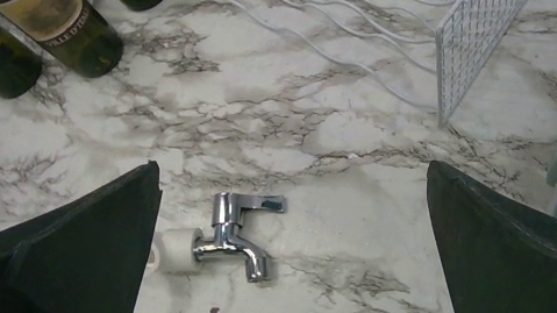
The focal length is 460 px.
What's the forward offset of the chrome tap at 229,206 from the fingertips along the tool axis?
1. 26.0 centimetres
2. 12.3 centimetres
2.
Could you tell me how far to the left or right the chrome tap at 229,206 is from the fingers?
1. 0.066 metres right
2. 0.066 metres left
2.
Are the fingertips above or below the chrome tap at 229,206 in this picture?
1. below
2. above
2.
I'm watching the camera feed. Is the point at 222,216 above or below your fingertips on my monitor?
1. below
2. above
1.
